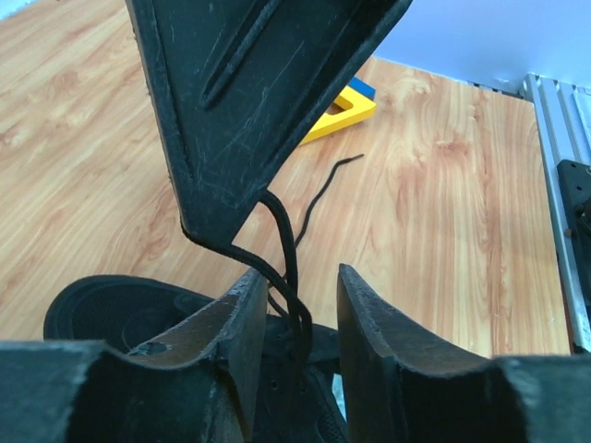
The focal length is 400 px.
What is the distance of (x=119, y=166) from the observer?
0.391 metres

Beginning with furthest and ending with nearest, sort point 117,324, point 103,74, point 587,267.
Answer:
point 103,74
point 587,267
point 117,324

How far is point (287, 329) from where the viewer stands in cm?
20.9

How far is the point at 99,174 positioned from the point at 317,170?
8.38 inches

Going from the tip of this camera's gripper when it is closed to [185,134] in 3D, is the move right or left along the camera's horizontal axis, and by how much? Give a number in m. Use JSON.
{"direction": "left", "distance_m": 0.028}

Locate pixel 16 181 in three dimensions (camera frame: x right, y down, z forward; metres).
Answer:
(-0.252, -0.036, 0.364)

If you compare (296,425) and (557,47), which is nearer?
(296,425)

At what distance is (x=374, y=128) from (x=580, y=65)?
14.91 inches

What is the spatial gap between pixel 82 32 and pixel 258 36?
0.551 metres

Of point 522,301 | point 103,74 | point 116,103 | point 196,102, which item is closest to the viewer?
point 196,102

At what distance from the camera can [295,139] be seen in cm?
10.1

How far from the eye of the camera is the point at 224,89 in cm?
9.2

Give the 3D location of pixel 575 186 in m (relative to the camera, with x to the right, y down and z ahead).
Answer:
(0.321, -0.040, 0.446)

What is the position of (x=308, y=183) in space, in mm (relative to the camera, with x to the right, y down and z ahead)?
(14, -39, 409)

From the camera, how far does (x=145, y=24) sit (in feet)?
0.269

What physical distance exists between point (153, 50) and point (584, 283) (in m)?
0.428

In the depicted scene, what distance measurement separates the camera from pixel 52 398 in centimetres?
3.2

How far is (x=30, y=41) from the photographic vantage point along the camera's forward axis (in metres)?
0.498

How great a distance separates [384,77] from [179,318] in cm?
45.6

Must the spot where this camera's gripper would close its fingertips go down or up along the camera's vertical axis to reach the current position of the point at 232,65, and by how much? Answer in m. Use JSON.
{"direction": "up", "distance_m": 0.054}

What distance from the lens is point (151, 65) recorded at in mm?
85

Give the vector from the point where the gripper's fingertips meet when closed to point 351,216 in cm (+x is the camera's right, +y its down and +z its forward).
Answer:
(5.2, -2.4, 24.0)

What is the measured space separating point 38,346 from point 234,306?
0.216 ft

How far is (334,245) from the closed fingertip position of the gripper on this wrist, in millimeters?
219

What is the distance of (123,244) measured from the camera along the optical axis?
33.8cm

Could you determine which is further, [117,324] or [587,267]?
[587,267]
